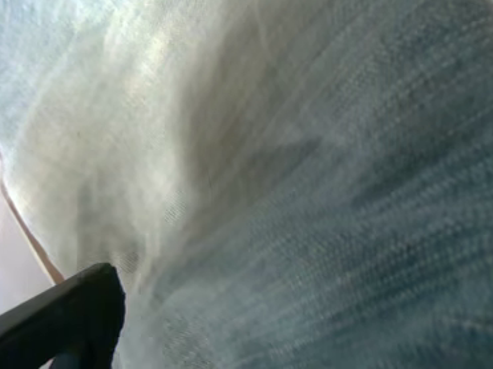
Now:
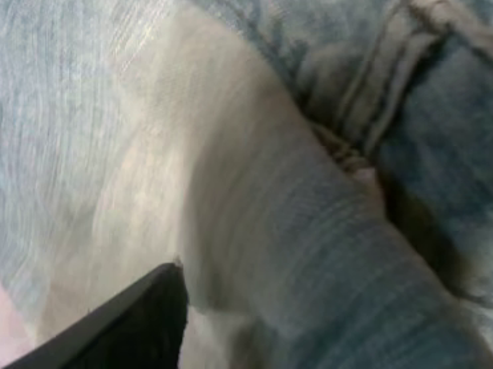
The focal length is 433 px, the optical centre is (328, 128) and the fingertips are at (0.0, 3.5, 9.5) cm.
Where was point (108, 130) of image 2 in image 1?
out of view
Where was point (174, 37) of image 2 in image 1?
out of view
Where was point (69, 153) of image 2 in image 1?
out of view
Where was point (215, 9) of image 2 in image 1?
out of view
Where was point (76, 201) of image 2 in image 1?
[80, 14]
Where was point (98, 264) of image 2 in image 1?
[104, 84]
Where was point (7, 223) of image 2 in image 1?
out of view
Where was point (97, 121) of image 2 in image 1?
out of view
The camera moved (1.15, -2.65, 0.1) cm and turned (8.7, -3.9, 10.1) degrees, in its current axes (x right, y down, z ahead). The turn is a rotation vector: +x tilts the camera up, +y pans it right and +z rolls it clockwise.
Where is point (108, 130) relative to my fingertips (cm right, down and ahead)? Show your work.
Same point in image 1: out of view, so can't triangulate
Depth by eye ≈ 12.2 cm
Right of the camera = (x - centre x) × depth / focal length = (108 - 328) × 12.2 / 433 = -6.2 cm
Down from the camera = (y - centre y) × depth / focal length = (130 - 128) × 12.2 / 433 = 0.1 cm
Offset = (right, down, depth) - fingertips = (-6.2, 0.1, 12.2) - (0.0, 3.5, 9.5) = (-6.2, -3.4, 2.7) cm
Between the fingers? no
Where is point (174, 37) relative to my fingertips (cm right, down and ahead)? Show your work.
Same point in image 1: out of view, so can't triangulate
Depth by eye ≈ 10.3 cm
Right of the camera = (x - centre x) × depth / focal length = (174 - 328) × 10.3 / 433 = -3.7 cm
Down from the camera = (y - centre y) × depth / focal length = (37 - 128) × 10.3 / 433 = -2.2 cm
Offset = (right, down, depth) - fingertips = (-3.7, -2.2, 10.3) - (0.0, 3.5, 9.5) = (-3.7, -5.7, 0.8) cm
Between the fingers? no
